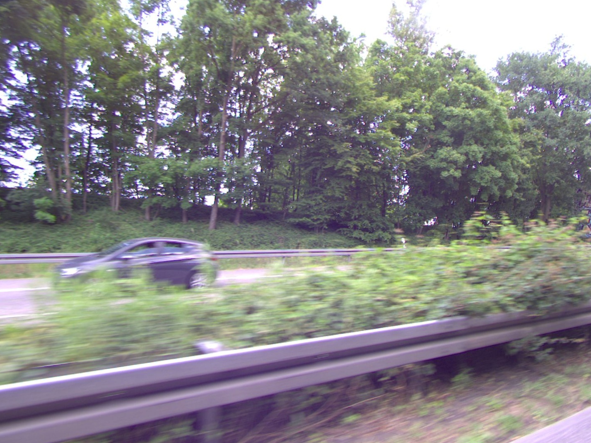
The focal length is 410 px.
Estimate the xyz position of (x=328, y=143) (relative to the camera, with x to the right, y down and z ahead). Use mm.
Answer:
(1887, -4426, 24106)

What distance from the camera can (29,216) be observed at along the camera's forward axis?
1784cm

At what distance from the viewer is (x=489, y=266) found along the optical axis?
160 inches

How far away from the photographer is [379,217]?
27.3 m

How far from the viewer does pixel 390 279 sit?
471 centimetres

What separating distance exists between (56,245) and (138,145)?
635 inches

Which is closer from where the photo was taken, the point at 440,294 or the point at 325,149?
the point at 440,294

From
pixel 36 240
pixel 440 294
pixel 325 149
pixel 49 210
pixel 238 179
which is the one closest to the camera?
pixel 440 294

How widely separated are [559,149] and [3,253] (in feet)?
123

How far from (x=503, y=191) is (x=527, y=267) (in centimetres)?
2794

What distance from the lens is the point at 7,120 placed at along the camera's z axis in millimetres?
18732

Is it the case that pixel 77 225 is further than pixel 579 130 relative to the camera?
No

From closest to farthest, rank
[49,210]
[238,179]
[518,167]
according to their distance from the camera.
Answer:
1. [49,210]
2. [238,179]
3. [518,167]

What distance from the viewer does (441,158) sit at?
25964 mm

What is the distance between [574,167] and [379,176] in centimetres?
2289

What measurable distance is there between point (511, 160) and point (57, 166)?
28.2 meters

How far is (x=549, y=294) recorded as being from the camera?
13.4 feet

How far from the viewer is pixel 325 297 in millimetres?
3263

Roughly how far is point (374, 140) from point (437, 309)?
21.4m

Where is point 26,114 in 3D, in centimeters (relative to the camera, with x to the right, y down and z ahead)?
(-1411, -542, 2060)

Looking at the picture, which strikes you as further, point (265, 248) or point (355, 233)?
point (355, 233)

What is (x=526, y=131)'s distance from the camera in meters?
32.9

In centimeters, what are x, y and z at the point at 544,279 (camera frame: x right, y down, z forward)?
(227, 51, 387)
